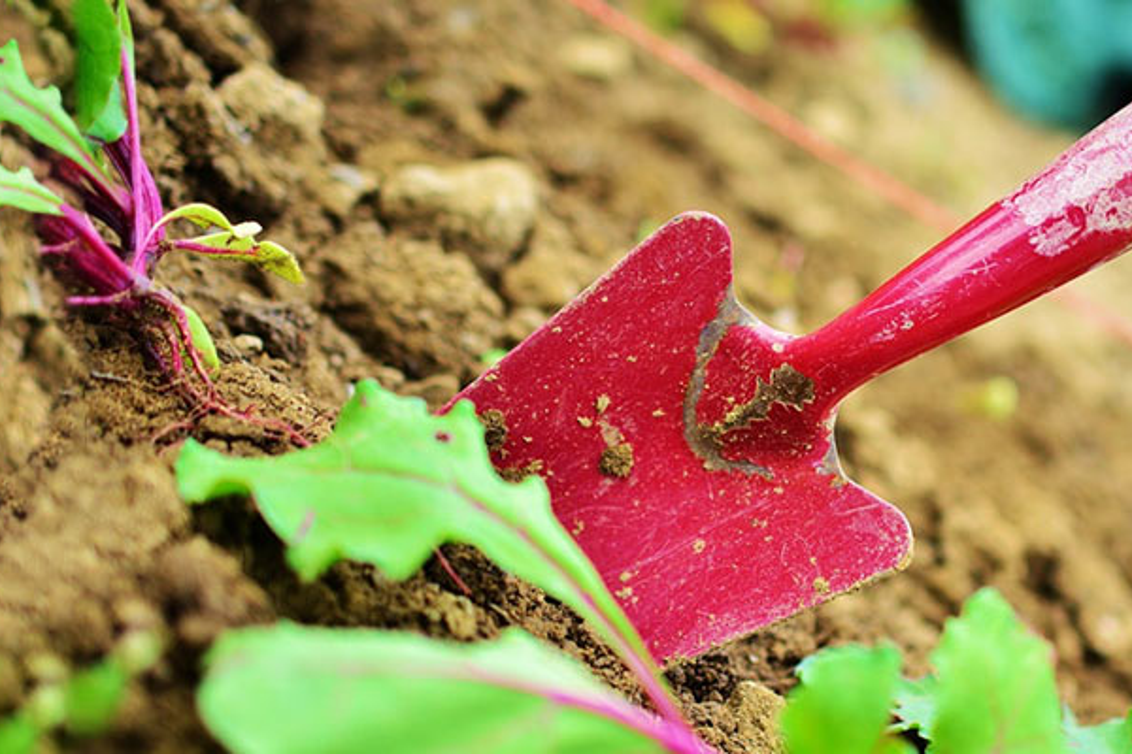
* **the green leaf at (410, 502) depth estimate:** 299mm.
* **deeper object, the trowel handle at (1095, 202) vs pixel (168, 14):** Pixel (168, 14).
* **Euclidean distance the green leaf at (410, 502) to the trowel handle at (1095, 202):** 166mm.
